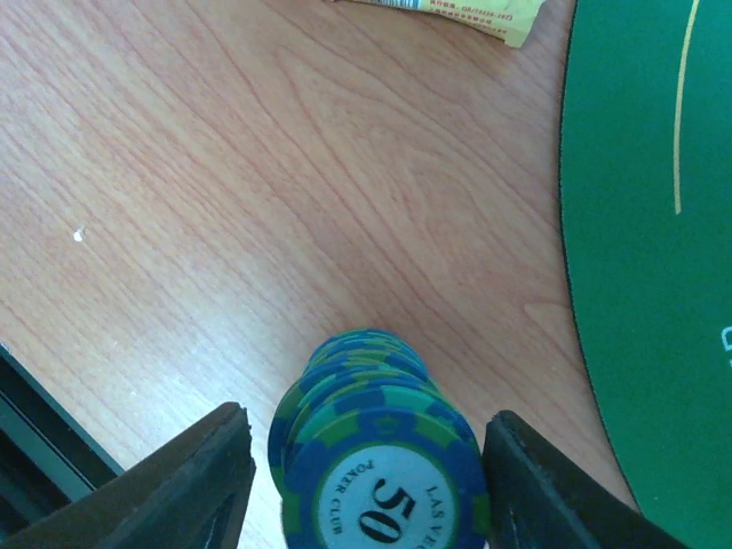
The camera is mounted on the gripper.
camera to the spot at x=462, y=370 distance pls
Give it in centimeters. ~13.8cm.
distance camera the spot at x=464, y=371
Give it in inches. ~5.4in.
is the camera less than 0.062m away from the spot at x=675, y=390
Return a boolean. False
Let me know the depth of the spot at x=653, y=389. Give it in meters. ~0.137m.
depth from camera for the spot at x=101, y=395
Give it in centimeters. ~13.7cm.
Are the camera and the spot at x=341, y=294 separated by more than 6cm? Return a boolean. True
